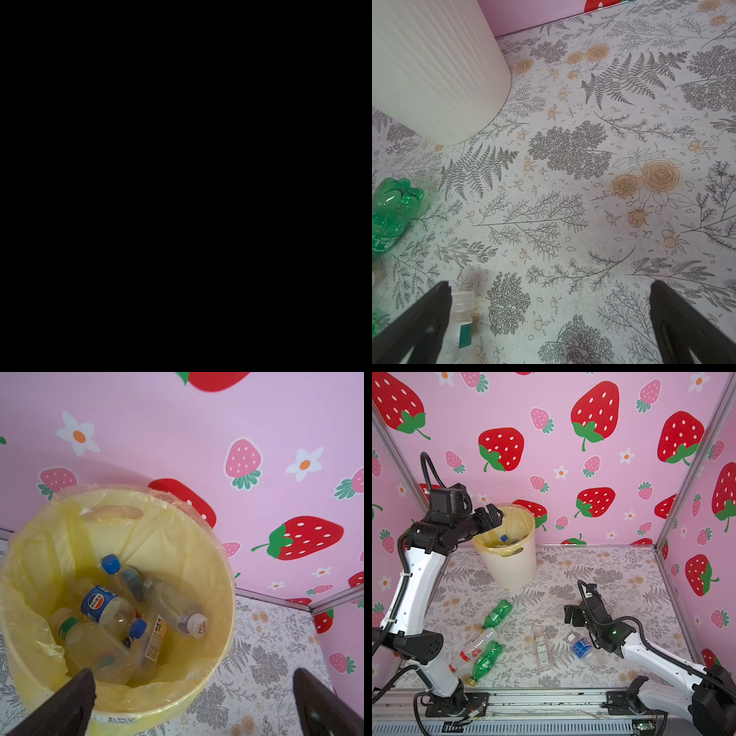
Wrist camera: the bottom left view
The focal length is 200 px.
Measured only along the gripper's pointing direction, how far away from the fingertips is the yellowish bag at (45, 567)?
Roughly 184 millimeters ahead of the tips.
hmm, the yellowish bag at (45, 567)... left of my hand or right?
left
